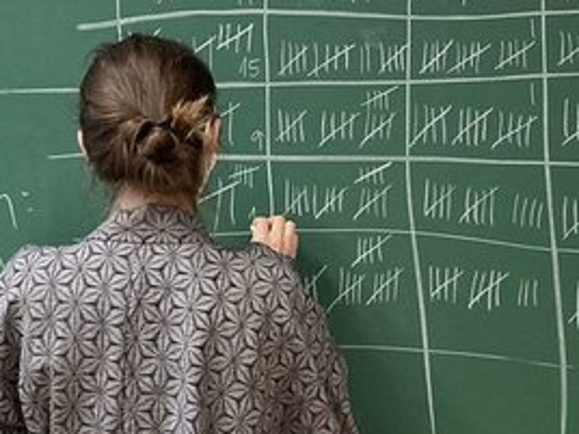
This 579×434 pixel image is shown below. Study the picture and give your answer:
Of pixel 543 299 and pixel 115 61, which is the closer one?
pixel 115 61

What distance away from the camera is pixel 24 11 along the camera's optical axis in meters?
2.43

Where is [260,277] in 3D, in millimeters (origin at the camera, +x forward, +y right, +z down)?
(2003, -45, 92)

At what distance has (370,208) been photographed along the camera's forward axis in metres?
2.50

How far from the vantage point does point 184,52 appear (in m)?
1.99

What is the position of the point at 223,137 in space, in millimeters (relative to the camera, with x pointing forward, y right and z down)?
(2472, -127, -154)

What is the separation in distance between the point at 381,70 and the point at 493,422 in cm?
72

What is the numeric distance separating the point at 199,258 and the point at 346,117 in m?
0.62

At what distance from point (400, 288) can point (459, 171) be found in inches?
10.0

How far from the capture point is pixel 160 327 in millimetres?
1966

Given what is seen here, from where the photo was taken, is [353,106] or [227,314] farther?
[353,106]

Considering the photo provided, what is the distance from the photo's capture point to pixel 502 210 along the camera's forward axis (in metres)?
2.52

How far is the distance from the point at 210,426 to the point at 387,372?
0.60 m

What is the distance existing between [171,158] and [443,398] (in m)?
0.88

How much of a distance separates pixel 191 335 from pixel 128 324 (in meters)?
0.10

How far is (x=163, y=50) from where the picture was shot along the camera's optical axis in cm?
197

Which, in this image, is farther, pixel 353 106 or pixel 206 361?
pixel 353 106

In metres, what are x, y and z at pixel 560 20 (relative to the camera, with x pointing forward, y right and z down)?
(2.50, 0.53, -0.38)

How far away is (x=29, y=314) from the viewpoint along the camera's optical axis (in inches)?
78.0

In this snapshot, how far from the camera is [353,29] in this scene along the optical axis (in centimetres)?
248

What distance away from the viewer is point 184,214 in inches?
78.6
